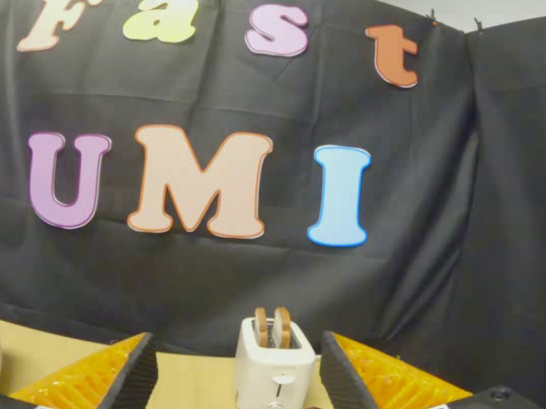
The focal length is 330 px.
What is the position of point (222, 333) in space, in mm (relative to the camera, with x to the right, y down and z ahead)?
(-136, 410, 844)

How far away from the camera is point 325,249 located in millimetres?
891

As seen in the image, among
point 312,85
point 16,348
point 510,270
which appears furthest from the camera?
point 312,85

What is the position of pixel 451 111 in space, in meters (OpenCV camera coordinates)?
(0.654, -0.379, 1.021)

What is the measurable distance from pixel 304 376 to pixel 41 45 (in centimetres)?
125.7

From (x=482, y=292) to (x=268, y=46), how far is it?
3.575 ft

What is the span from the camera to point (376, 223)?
0.919m

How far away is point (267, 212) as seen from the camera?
2.902ft

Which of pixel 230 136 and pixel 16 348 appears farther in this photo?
pixel 230 136

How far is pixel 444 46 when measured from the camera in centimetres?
112.8

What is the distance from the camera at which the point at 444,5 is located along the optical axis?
1.387 meters

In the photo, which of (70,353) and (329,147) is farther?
(329,147)

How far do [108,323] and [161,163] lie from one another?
21.33 inches

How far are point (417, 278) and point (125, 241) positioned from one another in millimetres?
843

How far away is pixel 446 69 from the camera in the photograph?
3.634ft

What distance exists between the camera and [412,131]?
3.285 feet

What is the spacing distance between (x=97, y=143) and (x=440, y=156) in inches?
40.89

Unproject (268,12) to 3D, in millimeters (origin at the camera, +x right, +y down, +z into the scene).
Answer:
(2, -763, 967)

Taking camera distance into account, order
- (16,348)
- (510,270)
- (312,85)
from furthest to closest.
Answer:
1. (312,85)
2. (510,270)
3. (16,348)

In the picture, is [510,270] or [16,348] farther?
[510,270]

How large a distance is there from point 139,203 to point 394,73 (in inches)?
39.00

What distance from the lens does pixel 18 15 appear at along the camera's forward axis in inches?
27.90

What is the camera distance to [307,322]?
33.38 inches
